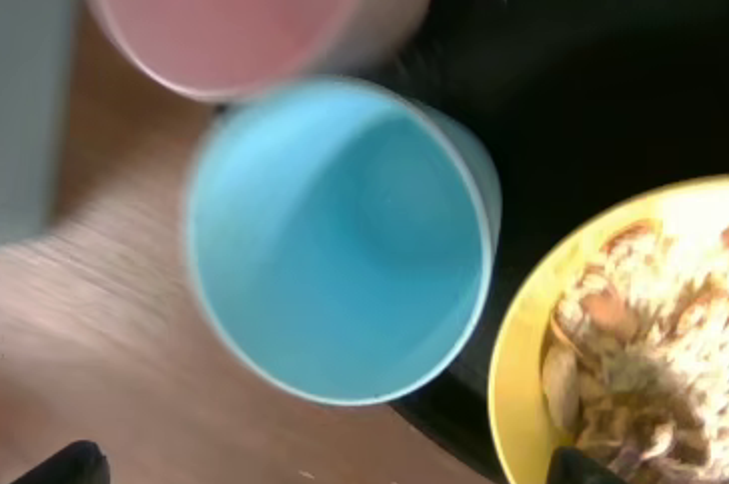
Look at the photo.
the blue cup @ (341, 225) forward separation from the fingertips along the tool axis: 12.9 centimetres
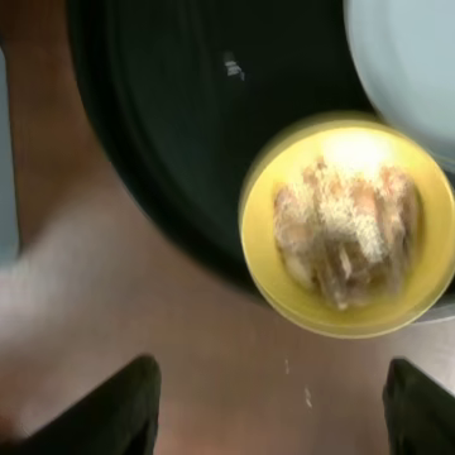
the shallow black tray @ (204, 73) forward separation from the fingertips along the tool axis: 21.6 centimetres
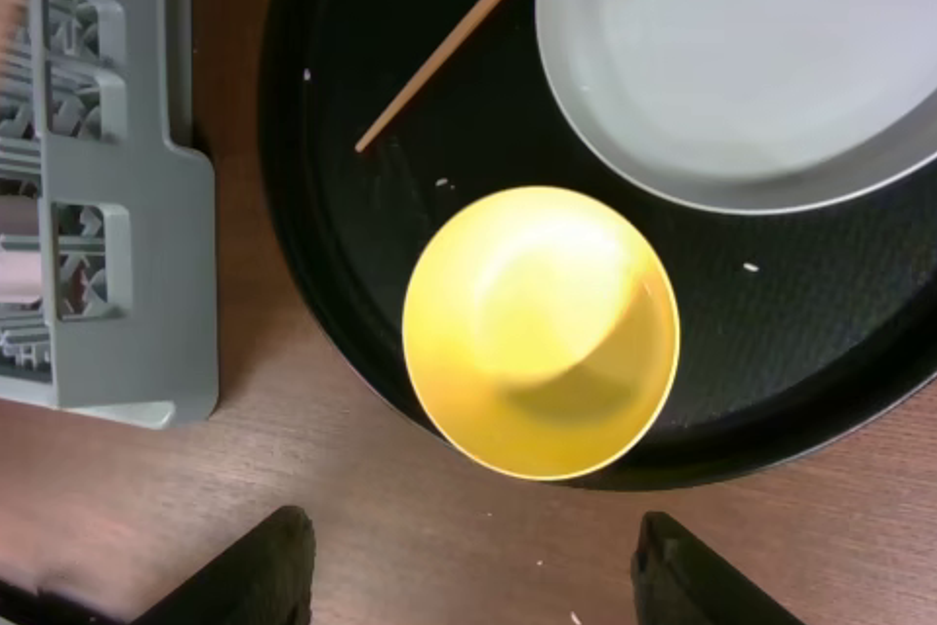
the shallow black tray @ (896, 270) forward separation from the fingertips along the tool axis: 15.6 centimetres
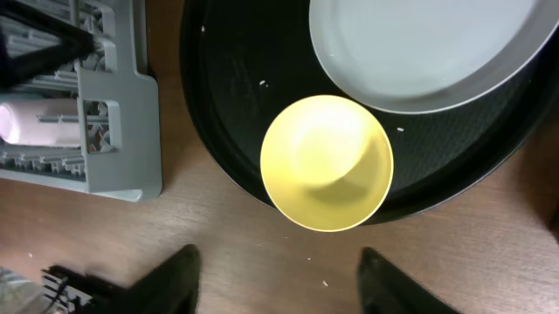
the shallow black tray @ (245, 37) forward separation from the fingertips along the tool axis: 27.7 centimetres
